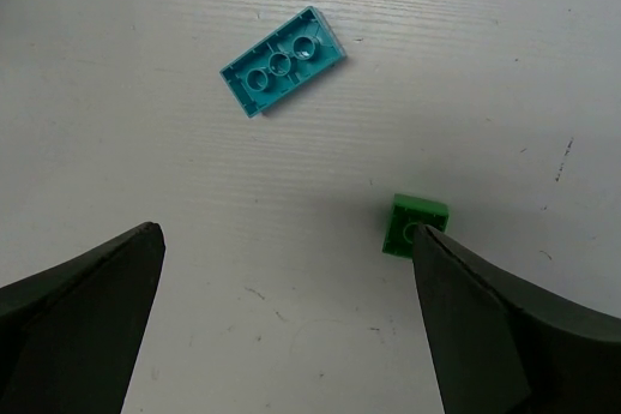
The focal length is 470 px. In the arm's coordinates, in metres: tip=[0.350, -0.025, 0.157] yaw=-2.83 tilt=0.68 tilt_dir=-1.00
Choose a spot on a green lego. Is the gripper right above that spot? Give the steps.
Green lego: pixel (411, 210)
Going straight down, the gripper lands at: (345, 155)
Offset right in the image ~ 0.041 m
Offset up in the image ~ -0.027 m
Image right, in the arm's axes = (cos(yaw), sin(yaw)) = (cos(-2.83), sin(-2.83)) = (-0.952, -0.307)
Image up, in the arm's axes = (-sin(yaw), cos(yaw)) = (0.307, -0.952)
Move = offset right * image right + offset up * image up = 0.041 * (-0.952, -0.307) + (-0.027) * (0.307, -0.952) = (-0.047, 0.013) m
Goal = tip + move = (0.350, -0.025) + (-0.047, 0.013) = (0.303, -0.012) m
Length of the move = sqrt((-0.047)**2 + 0.013**2) = 0.049 m
Lined up (within 0.02 m)? 0.049 >= 0.02, so no
